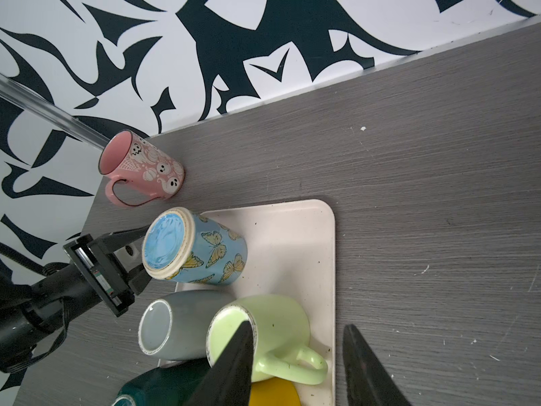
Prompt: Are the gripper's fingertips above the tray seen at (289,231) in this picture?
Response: no

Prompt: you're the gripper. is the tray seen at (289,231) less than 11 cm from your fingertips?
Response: no

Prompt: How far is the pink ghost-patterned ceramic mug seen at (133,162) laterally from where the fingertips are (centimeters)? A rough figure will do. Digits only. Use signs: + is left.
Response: +29

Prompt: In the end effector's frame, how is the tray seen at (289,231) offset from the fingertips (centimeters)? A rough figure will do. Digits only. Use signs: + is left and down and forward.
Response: +2, +10, +23

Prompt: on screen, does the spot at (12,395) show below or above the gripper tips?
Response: below

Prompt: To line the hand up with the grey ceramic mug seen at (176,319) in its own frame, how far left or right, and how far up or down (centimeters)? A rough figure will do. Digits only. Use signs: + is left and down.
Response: +14, +13

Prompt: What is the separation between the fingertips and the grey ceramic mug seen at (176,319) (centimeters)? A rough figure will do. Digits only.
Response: 22

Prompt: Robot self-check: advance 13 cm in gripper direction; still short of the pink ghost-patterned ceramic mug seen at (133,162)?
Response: yes

